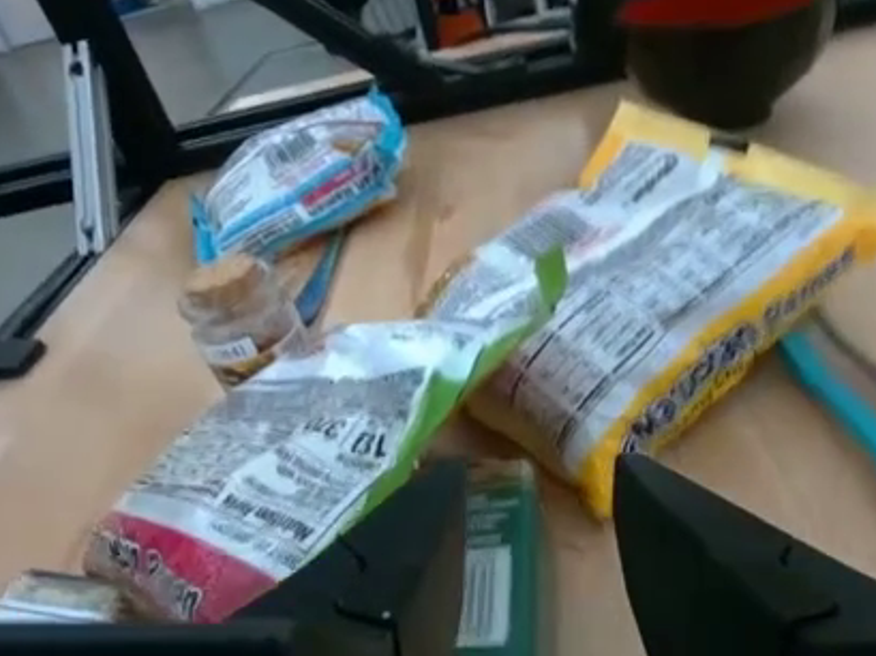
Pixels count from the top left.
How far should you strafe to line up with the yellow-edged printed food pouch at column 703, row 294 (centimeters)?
Right by 5.9 centimeters.

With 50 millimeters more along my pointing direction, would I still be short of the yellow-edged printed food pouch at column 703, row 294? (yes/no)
Yes.

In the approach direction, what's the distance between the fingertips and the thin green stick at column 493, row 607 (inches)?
Roughly 0.8 inches.

